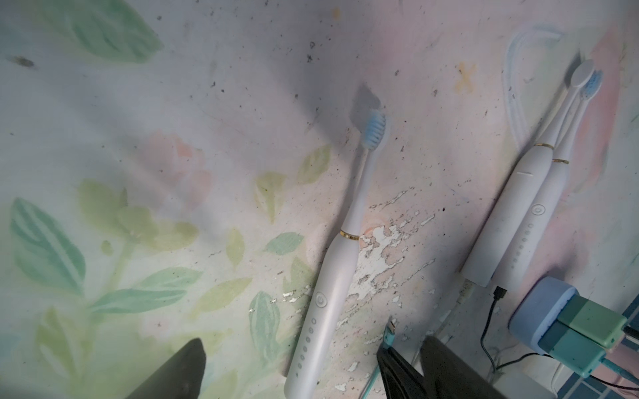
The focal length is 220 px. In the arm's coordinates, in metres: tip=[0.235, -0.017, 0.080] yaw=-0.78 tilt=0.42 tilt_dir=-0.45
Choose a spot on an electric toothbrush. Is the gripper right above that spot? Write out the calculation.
Electric toothbrush: at (331, 286)
Spot straight below the gripper: (273, 259)
Gap right in the picture ≈ 0.035 m
Gap up in the picture ≈ -0.019 m
Picture right, in the arm's axes = (cos(yaw), sin(yaw)) = (cos(-0.78), sin(-0.78)) = (0.711, -0.703)
Picture up, in the arm's axes = (-sin(yaw), cos(yaw)) = (0.703, 0.711)
Move = gap right × picture right + gap up × picture up = 0.035 × (0.711, -0.703) + (-0.019) × (0.703, 0.711) = (0.012, -0.038) m
Goal = tip + move = (0.235, -0.017) + (0.012, -0.038) = (0.247, -0.055) m
Distance to move = √(0.012² + (-0.038)²) = 0.040 m
Lined up (within 0.02 m)? 0.040 ≥ 0.02, so no
